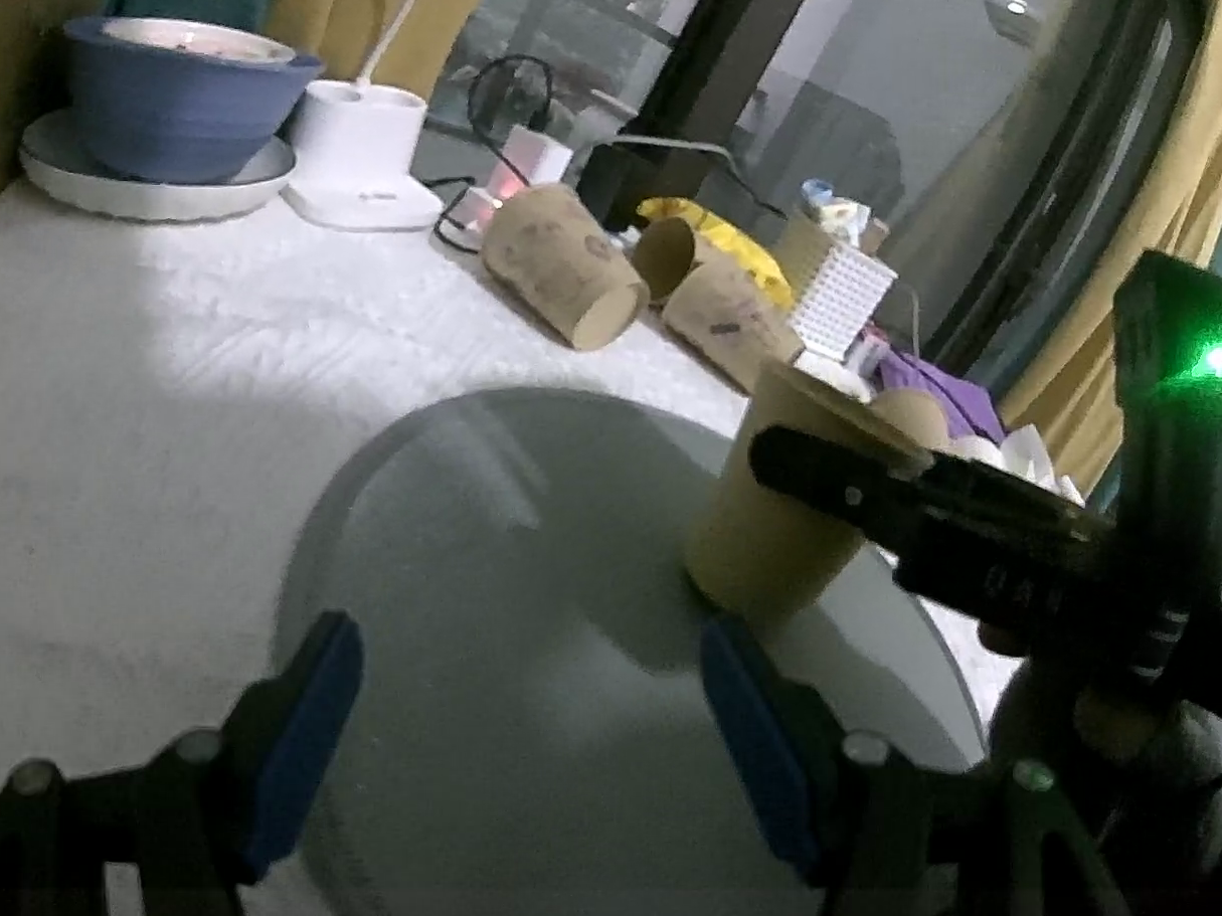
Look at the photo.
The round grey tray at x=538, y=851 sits 12.6 centimetres from the camera.
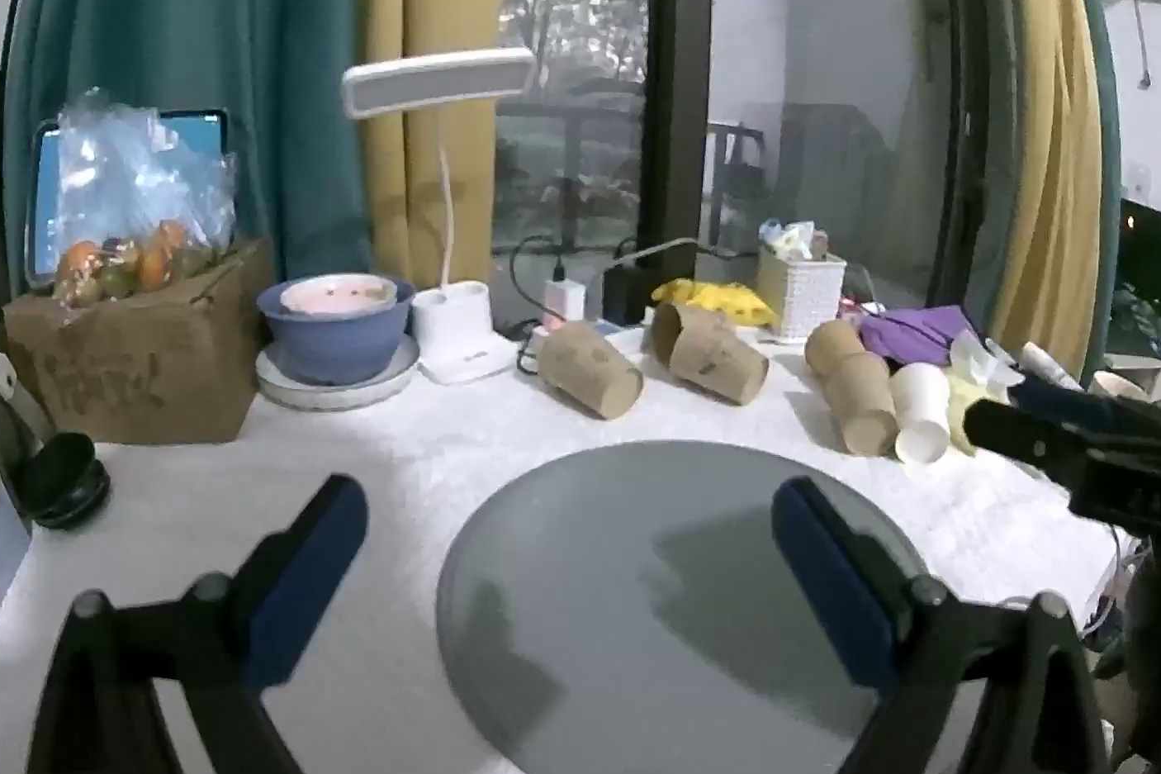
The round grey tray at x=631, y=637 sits 23.5 centimetres from the camera.
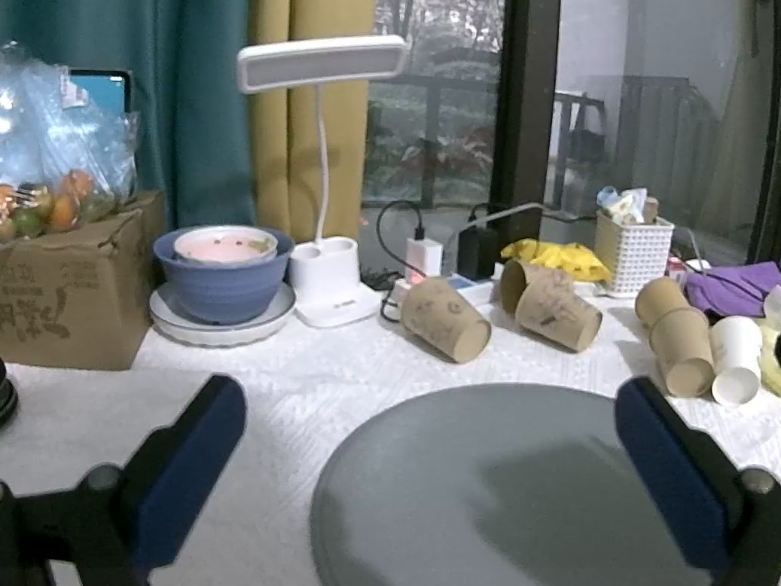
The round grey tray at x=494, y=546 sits 24.8 centimetres from the camera.
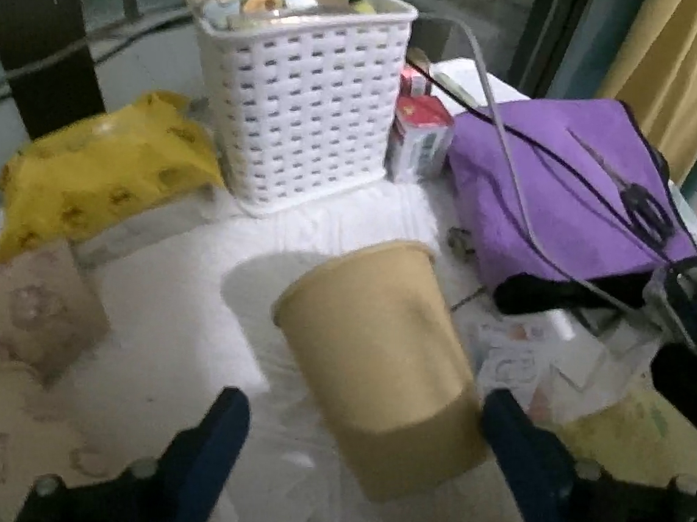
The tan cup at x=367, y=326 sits 11.8 centimetres from the camera.
